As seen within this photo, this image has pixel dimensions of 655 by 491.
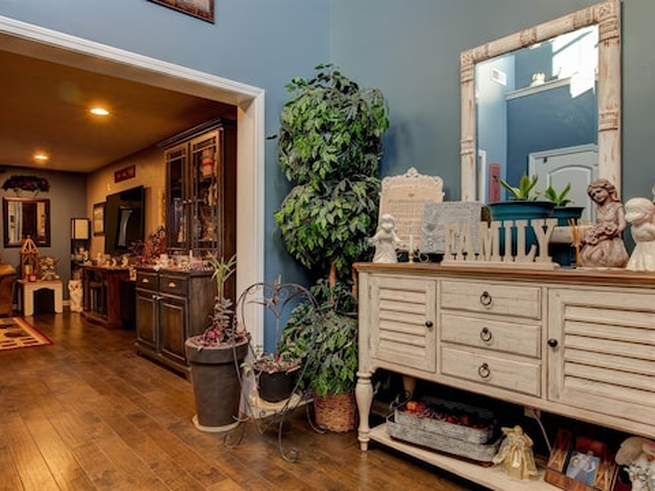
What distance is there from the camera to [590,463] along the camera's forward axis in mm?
1726

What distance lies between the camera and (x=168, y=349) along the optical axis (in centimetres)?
379

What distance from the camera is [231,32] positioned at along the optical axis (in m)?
2.63

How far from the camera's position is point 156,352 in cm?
395

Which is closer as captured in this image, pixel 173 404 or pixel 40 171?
pixel 173 404

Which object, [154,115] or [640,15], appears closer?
[640,15]

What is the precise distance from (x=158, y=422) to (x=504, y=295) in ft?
7.13

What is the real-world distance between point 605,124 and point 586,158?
0.50 feet

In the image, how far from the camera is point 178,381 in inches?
138

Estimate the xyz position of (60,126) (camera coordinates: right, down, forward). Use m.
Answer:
(-3.01, -1.35, 4.78)

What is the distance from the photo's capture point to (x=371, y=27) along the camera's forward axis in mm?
2843

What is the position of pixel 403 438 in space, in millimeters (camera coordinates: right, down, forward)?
(372, 956, 2150)

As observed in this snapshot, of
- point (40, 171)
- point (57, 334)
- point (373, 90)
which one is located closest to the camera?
point (373, 90)

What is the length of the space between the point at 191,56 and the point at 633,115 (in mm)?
2215

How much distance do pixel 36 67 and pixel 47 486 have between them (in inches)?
113

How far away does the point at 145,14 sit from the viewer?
2280mm

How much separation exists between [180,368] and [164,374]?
177mm

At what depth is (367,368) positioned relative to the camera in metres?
2.27

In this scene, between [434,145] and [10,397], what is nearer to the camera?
[434,145]

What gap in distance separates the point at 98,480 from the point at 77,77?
9.54 ft

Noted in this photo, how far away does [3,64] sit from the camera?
3.13m

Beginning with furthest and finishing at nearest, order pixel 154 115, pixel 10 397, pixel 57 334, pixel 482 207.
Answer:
pixel 57 334, pixel 154 115, pixel 10 397, pixel 482 207

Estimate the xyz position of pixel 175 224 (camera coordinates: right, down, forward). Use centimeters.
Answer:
(-152, -21, 426)
